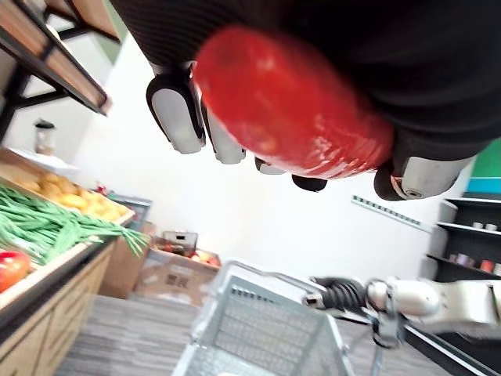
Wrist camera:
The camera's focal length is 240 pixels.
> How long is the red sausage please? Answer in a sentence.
It's 5.8 cm long.
